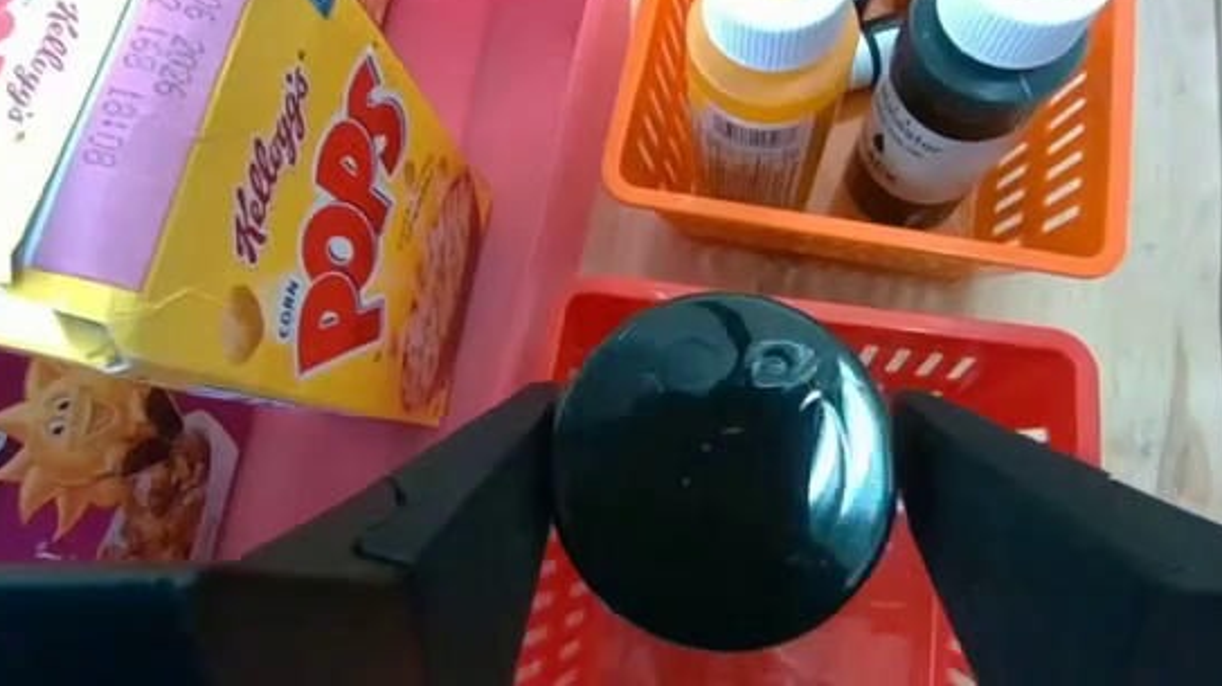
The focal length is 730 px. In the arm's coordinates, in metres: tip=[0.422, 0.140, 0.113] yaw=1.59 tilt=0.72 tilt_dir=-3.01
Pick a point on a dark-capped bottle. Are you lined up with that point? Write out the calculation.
Dark-capped bottle: pixel (962, 61)
Where the gripper would land, going straight down: (729, 416)
Gap right in the image ≈ 0.046 m
Gap up in the image ≈ 0.069 m
Image right, in the arm's axes = (cos(yaw), sin(yaw)) = (cos(1.59), sin(1.59)) = (-0.019, 1.000)
Image up, in the arm's axes = (-sin(yaw), cos(yaw)) = (-1.000, -0.019)
Move = gap right × image right + gap up × image up = 0.046 × (-0.019, 1.000) + 0.069 × (-1.000, -0.019) = (-0.070, 0.045) m
Target = tip + move = (0.422, 0.140) + (-0.070, 0.045) = (0.352, 0.185) m
Length of the move = √((-0.070)² + 0.045²) = 0.083 m
Lined up (within 0.02 m)? 0.083 ≥ 0.02, so no
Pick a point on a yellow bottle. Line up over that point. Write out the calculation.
Yellow bottle: pixel (764, 39)
Where the gripper would land, going straight down: (729, 416)
Gap right in the image ≈ 0.008 m
Gap up in the image ≈ 0.066 m
Image right, in the arm's axes = (cos(yaw), sin(yaw)) = (cos(1.59), sin(1.59)) = (-0.019, 1.000)
Image up, in the arm's axes = (-sin(yaw), cos(yaw)) = (-1.000, -0.019)
Move = gap right × image right + gap up × image up = 0.008 × (-0.019, 1.000) + 0.066 × (-1.000, -0.019) = (-0.066, 0.007) m
Target = tip + move = (0.422, 0.140) + (-0.066, 0.007) = (0.356, 0.147) m
Length of the move = √((-0.066)² + 0.007²) = 0.066 m
Lined up before the move (within 0.02 m)? 0.066 ≥ 0.02, so no
